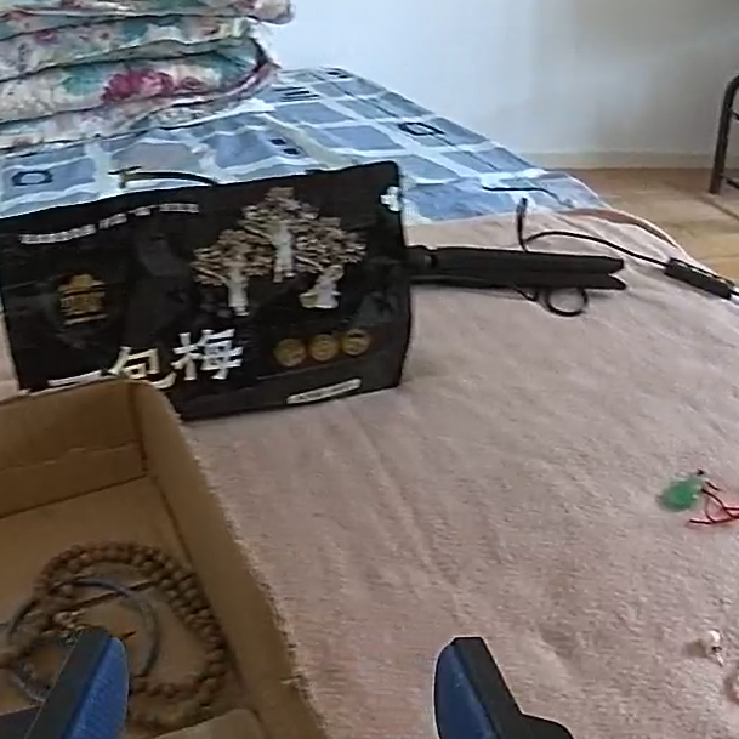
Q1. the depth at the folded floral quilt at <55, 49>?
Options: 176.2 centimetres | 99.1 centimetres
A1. 99.1 centimetres

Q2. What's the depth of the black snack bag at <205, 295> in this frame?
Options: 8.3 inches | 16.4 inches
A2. 16.4 inches

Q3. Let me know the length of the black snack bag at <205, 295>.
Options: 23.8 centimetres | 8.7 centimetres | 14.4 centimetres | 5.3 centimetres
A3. 23.8 centimetres

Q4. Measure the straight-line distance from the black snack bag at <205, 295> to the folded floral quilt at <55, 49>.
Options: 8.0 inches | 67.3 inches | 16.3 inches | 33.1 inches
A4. 33.1 inches

